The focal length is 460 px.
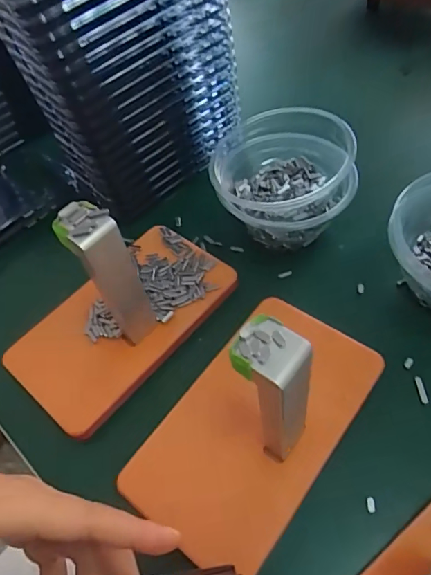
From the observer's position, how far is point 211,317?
1.167 ft

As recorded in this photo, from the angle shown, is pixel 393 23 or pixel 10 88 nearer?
pixel 10 88

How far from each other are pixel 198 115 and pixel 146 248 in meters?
0.140

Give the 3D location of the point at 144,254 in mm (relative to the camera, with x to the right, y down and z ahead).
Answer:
(-60, -28, 386)

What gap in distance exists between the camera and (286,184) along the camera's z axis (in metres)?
0.381

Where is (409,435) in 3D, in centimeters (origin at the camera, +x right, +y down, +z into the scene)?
(12.3, 9.4, 29.1)

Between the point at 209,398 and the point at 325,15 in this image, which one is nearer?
the point at 209,398

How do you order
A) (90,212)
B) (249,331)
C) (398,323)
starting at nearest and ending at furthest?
1. (249,331)
2. (90,212)
3. (398,323)

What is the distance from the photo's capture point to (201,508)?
27.7 cm

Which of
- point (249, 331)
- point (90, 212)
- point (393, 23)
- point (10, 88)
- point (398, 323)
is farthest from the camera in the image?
point (393, 23)

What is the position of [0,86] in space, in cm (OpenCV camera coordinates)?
(-22.2, -20.8, 47.0)

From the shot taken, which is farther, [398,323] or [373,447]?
[398,323]

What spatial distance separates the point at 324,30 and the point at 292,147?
1.107 feet

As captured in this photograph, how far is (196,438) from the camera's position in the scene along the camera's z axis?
29.7 centimetres

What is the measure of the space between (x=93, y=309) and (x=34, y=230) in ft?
0.454

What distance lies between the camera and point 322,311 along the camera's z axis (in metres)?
0.361

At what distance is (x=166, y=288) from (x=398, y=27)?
0.515 metres

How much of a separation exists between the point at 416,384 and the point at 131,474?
0.648 feet

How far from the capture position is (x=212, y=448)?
293mm

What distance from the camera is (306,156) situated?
1.285ft

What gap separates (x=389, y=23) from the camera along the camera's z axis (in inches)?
23.95

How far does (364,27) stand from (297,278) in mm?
442

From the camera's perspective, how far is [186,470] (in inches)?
11.36
